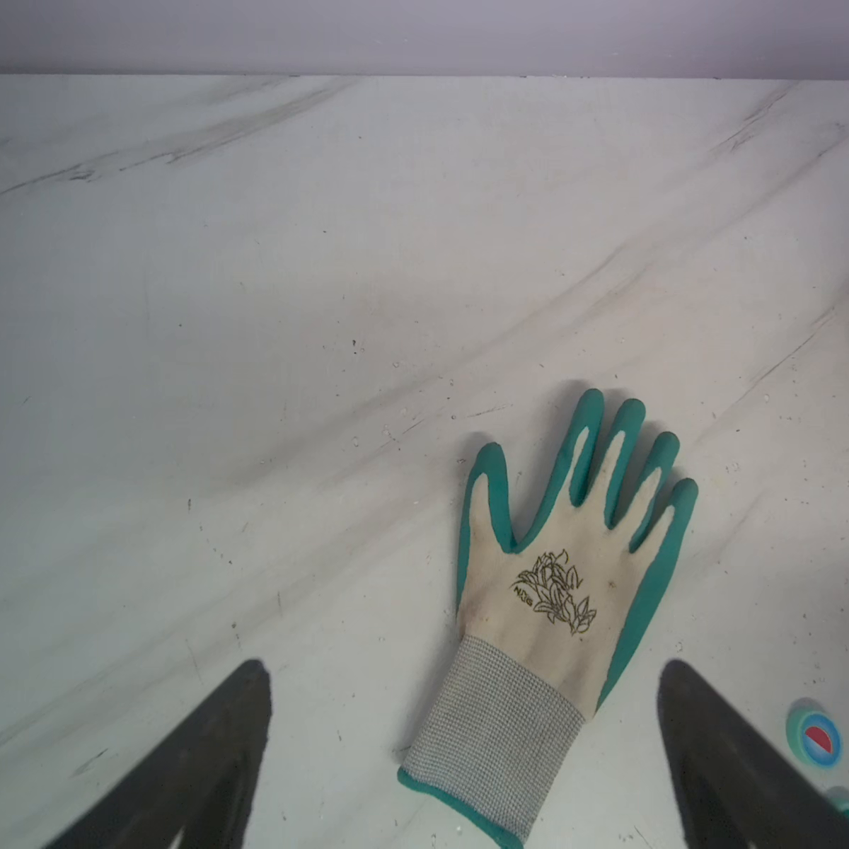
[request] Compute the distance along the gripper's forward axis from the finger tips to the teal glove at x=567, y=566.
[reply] Roughly 13.9cm
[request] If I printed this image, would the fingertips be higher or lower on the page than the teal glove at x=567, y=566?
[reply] Lower
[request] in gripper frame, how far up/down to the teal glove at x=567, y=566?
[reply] 10.0cm down
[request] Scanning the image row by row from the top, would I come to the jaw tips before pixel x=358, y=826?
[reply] Yes
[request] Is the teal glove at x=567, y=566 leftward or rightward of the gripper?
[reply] Right
